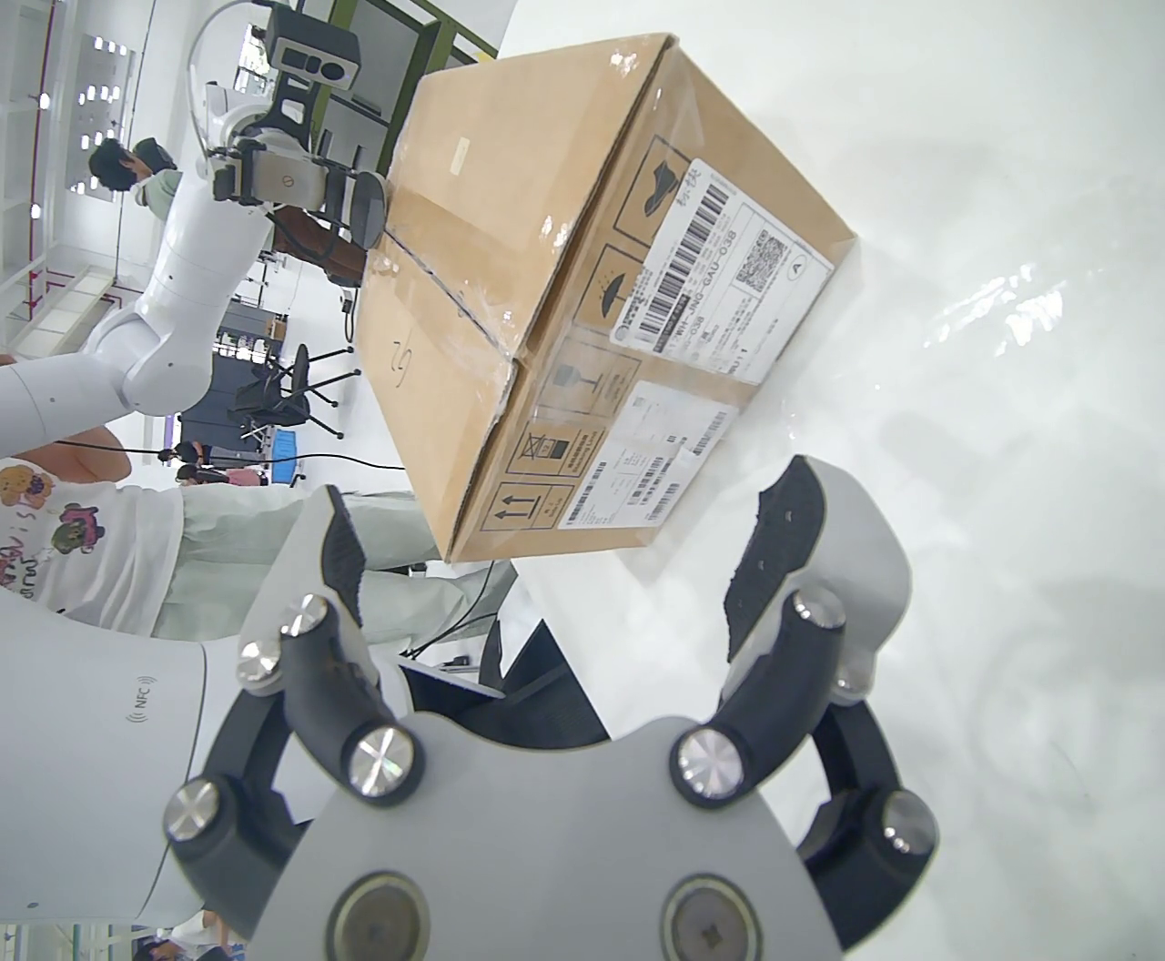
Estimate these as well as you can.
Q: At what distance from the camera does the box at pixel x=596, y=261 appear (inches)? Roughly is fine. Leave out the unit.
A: 7
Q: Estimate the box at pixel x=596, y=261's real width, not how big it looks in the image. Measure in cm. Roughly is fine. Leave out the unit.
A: 24
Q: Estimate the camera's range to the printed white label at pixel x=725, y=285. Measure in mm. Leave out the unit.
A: 203
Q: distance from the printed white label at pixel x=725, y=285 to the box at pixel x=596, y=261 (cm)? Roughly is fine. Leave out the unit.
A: 7
